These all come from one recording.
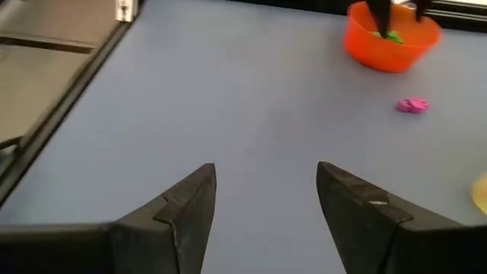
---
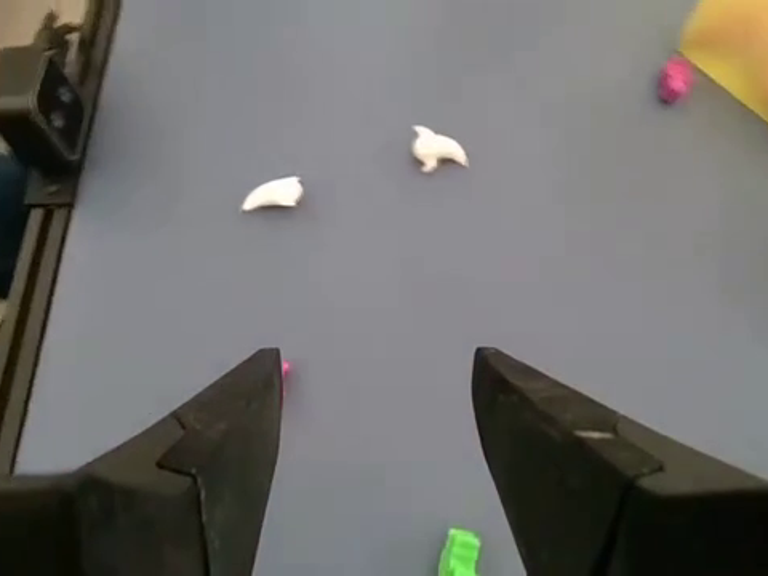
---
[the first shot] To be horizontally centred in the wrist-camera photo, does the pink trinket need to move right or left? left
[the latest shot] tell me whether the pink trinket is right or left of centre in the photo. right
